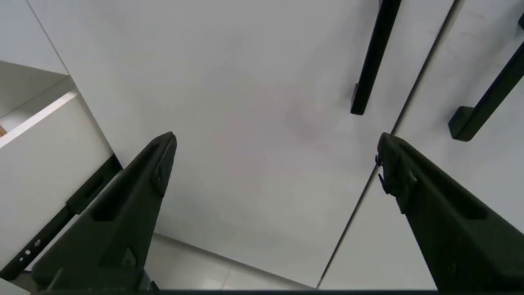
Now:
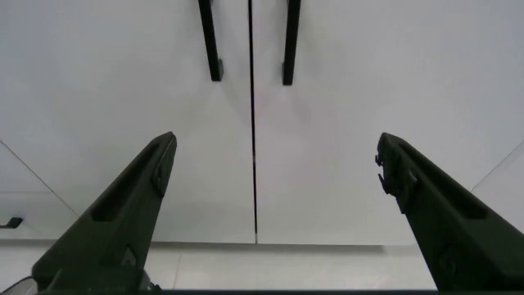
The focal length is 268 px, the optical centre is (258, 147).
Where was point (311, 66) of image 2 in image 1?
[510, 122]
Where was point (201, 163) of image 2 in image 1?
[297, 197]
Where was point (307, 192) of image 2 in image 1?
[412, 260]
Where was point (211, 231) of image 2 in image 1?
[274, 261]
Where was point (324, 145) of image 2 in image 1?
hidden
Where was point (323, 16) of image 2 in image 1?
out of view
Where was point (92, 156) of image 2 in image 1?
[180, 159]
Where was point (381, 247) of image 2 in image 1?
out of view
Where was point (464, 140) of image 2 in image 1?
out of view
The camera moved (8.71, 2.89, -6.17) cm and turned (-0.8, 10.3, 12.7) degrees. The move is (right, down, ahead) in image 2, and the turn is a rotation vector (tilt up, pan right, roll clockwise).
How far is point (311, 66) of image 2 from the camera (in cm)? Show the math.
Match in image 1: (510, 122)
Lens distortion: too large to triangulate
Depth ≈ 29.3 cm
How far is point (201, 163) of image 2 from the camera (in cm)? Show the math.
Match in image 1: (297, 197)
Lens distortion: small
Without the rotation = (297, 197) rotated by (0.8, -10.3, -12.7) degrees = (258, 188)
Disparity in x = 258 - 201 = 57 px
Pixels from centre = 258 - 258 = 0 px
Depth = (focal length × move right - pixels from centre × move ahead) / disparity = (268 × 8.71 - 0 × (-6.17)) / 57 = (2334.28 - 0) / 57 = 2334.28 / 57 = 41.0 cm
